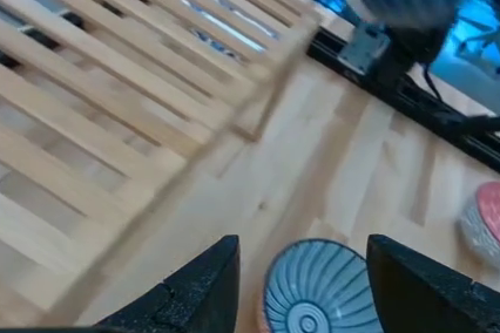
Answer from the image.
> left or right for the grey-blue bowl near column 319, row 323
right
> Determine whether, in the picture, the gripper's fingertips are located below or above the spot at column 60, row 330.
above
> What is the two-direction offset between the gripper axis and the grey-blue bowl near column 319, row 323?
3.5 centimeters right, 17.9 centimeters down
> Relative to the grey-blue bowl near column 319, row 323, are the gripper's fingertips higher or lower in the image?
higher
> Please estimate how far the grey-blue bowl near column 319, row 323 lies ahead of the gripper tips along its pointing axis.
18.6 centimeters
